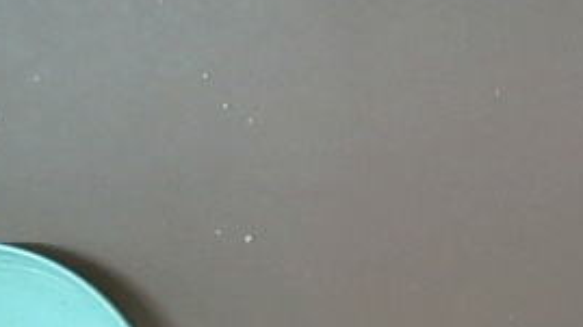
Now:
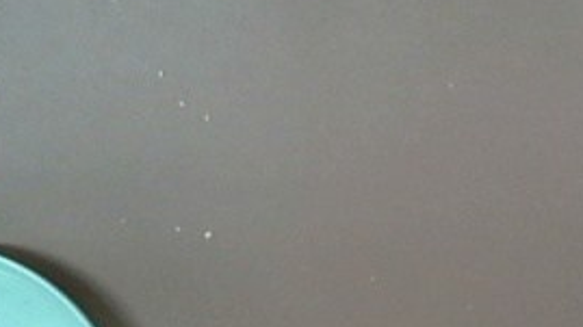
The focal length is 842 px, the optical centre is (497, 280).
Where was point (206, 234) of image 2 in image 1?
[247, 238]
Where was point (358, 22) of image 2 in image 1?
[405, 26]
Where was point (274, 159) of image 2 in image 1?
[316, 163]
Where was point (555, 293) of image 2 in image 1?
out of view
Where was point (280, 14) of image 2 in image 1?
[327, 16]
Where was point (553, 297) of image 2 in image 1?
out of view
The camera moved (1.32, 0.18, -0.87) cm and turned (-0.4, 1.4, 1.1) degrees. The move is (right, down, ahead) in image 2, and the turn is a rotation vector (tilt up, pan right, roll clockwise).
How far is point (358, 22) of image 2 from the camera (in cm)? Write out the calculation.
In image 1: (405, 26)
Lens distortion: small
With the camera's turn undone = (405, 26) rotated by (0.4, -1.4, -1.1) degrees = (379, 21)
Shift in x = 379 - 358 = 21 px
Pixels from centre = 379 - 497 = -118 px
Depth = (focal length * move right - pixels from centre * move ahead) / shift = (842 * 1.32 - (-118) * (-0.87)) / 21 = (1111.44 - 102.66) / 21 = 1008.78 / 21 = 48.0 cm
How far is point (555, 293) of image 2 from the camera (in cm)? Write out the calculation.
In image 1: out of view, so can't triangulate
Estimated depth ≈ 51.0 cm
